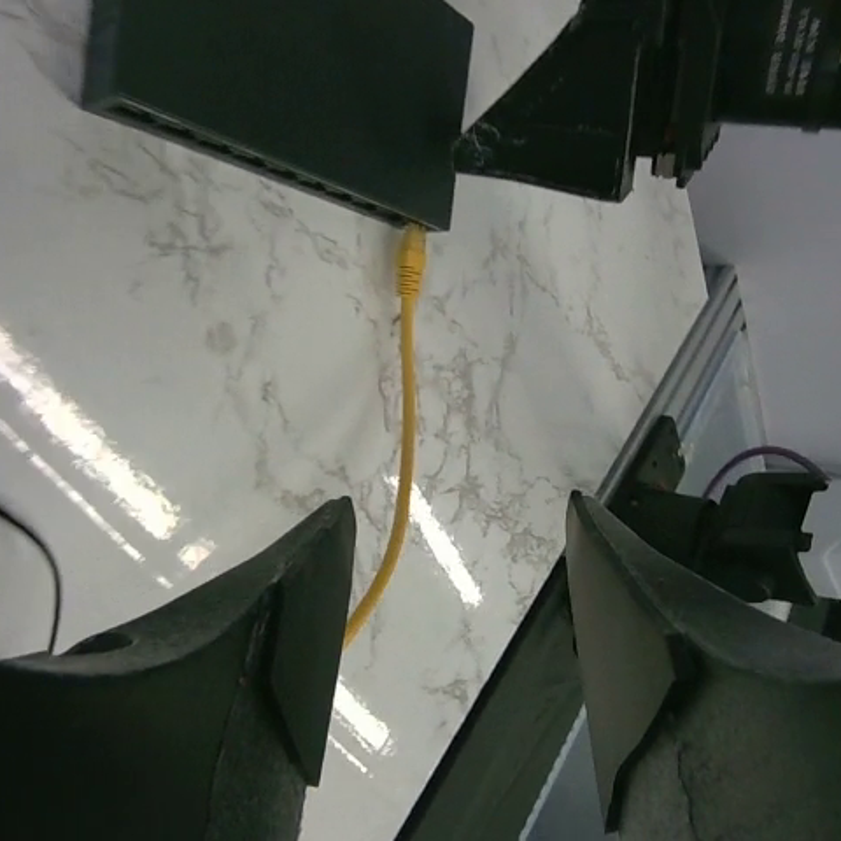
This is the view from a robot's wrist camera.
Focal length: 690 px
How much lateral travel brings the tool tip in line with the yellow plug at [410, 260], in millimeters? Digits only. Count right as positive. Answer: -23
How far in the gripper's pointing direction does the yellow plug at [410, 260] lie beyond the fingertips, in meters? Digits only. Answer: 0.186
